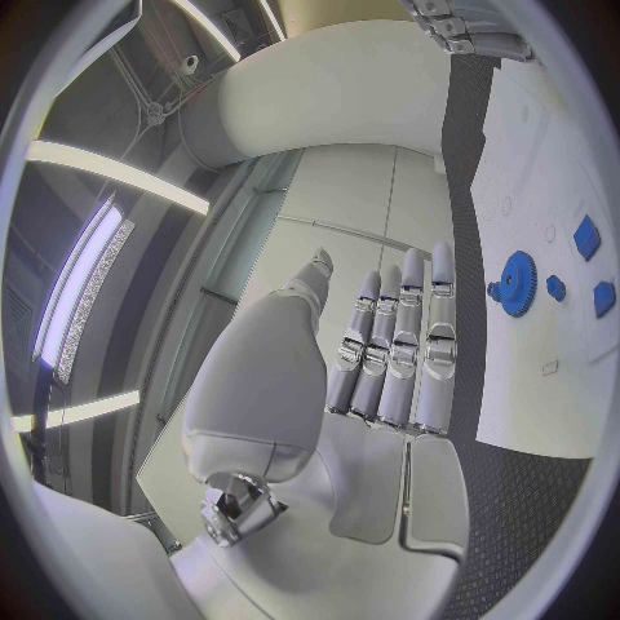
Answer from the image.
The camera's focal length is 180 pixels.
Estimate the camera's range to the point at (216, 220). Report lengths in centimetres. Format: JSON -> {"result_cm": 164.6}
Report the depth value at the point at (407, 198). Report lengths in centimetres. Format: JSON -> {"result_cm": 107.9}
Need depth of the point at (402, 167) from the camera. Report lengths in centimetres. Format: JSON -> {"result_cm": 114.0}
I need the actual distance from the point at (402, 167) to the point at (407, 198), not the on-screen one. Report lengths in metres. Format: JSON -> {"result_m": 0.283}
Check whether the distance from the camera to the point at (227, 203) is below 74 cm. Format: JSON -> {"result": false}
